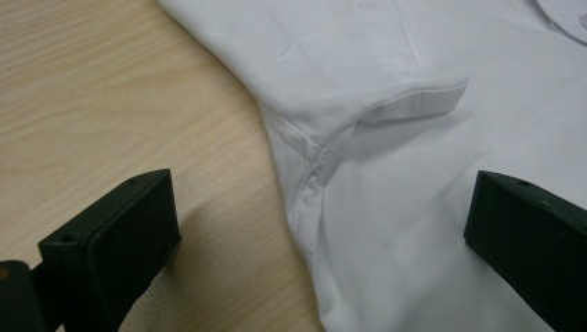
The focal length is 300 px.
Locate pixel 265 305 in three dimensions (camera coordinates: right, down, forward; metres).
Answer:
(-0.008, 0.041, 0.089)

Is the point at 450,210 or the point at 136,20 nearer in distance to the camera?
the point at 450,210

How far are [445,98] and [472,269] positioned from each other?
5.5 cm

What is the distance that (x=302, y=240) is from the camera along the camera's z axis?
8.4 centimetres

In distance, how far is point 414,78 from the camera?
10.9cm

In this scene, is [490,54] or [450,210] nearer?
[450,210]

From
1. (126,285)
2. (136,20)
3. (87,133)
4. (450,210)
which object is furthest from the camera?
(136,20)

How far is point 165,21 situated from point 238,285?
0.12 m

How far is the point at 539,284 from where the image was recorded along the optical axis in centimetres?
6.7

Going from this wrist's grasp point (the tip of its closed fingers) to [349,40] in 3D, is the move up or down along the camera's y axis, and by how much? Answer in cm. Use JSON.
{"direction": "up", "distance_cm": 5.9}

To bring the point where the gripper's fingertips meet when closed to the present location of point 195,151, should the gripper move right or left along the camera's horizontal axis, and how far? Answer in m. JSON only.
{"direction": "left", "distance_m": 0.046}

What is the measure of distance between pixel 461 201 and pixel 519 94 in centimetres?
5.4

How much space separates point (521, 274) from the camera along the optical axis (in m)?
0.07

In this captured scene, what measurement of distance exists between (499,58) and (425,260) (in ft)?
0.31

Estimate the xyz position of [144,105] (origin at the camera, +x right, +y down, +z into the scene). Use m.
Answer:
(-0.060, -0.024, 0.120)

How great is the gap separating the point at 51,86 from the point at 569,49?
217mm

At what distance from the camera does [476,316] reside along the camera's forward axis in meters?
0.08

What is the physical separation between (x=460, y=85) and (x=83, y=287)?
0.12m

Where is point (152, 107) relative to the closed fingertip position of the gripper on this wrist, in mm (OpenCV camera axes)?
(-66, -31, 6)

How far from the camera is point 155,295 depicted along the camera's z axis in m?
0.09

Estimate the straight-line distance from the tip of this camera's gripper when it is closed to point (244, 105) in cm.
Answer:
4.2

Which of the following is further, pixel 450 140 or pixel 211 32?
pixel 211 32

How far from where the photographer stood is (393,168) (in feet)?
0.31

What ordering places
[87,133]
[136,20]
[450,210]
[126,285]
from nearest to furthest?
[126,285] < [450,210] < [87,133] < [136,20]

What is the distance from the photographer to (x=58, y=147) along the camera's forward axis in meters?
0.11

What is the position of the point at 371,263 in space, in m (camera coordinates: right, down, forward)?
(0.022, 0.027, 0.084)

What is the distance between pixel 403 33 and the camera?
125 mm
